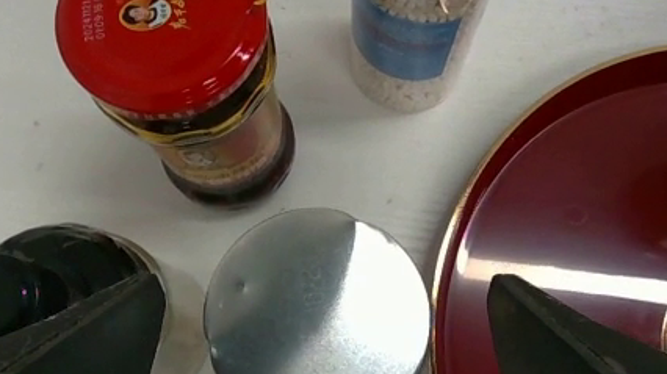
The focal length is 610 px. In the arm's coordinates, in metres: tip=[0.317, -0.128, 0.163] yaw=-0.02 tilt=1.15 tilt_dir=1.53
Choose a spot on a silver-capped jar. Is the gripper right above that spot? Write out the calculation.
Silver-capped jar: at (317, 323)
Where the gripper would land: (322, 292)
Gap right in the image ~ -0.001 m
Gap up in the image ~ -0.008 m
Image right, in the arm's axes = (cos(yaw), sin(yaw)) = (cos(-0.02), sin(-0.02)) = (1.000, -0.020)
Image up, in the arm's axes = (-sin(yaw), cos(yaw)) = (0.020, 1.000)
Move = gap right * image right + gap up * image up = -0.001 * (1.000, -0.020) + (-0.008) * (0.020, 1.000) = (-0.001, -0.008) m
New position = tip + move = (0.317, -0.128) + (-0.001, -0.008) = (0.316, -0.136) m
Length of the move = sqrt((-0.001)**2 + (-0.008)**2) = 0.008 m
Lined up (within 0.02 m)? 0.008 < 0.02, so yes
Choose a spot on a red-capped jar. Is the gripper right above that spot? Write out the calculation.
Red-capped jar: at (165, 57)
Where the gripper would land: (322, 292)
Gap right in the image ~ -0.047 m
Gap up in the image ~ 0.073 m
Image right, in the arm's axes = (cos(yaw), sin(yaw)) = (cos(-0.02), sin(-0.02)) = (1.000, -0.020)
Image up, in the arm's axes = (-sin(yaw), cos(yaw)) = (0.020, 1.000)
Move = gap right * image right + gap up * image up = -0.047 * (1.000, -0.020) + 0.073 * (0.020, 1.000) = (-0.046, 0.074) m
New position = tip + move = (0.317, -0.128) + (-0.046, 0.074) = (0.271, -0.054) m
Length of the move = sqrt((-0.046)**2 + 0.074**2) = 0.087 m
Lined up (within 0.02 m)? 0.087 >= 0.02, so no
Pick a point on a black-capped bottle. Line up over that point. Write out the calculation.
Black-capped bottle: at (16, 293)
Where the gripper would land: (322, 292)
Gap right in the image ~ -0.082 m
Gap up in the image ~ 0.001 m
Image right, in the arm's axes = (cos(yaw), sin(yaw)) = (cos(-0.02), sin(-0.02)) = (1.000, -0.020)
Image up, in the arm's axes = (-sin(yaw), cos(yaw)) = (0.020, 1.000)
Move = gap right * image right + gap up * image up = -0.082 * (1.000, -0.020) + 0.001 * (0.020, 1.000) = (-0.082, 0.003) m
New position = tip + move = (0.317, -0.128) + (-0.082, 0.003) = (0.235, -0.125) m
Length of the move = sqrt((-0.082)**2 + 0.003**2) = 0.082 m
Lined up before moving (within 0.02 m)? 0.082 >= 0.02, so no
